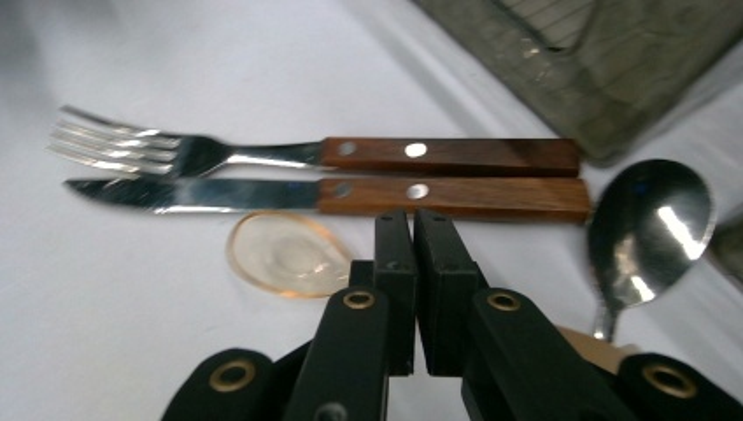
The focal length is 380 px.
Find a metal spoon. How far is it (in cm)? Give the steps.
Position in the image: (647, 228)
Opposite edges: (595, 280), (699, 176)
Apparent span = √((699 − 595)² + (280 − 176)²) = 147 px
True span ≈ 4.6 cm
Depth = focal length × true span / apparent span = 380 × 4.6 / 147 = 11.9 cm
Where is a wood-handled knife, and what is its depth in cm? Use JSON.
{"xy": [351, 193], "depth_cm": 13.8}
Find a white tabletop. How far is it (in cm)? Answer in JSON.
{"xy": [132, 334], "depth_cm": 13.1}
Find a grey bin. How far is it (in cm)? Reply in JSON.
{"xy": [605, 60], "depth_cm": 11.9}
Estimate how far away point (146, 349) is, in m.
0.13
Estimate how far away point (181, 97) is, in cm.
17.7
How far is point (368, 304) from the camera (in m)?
0.07
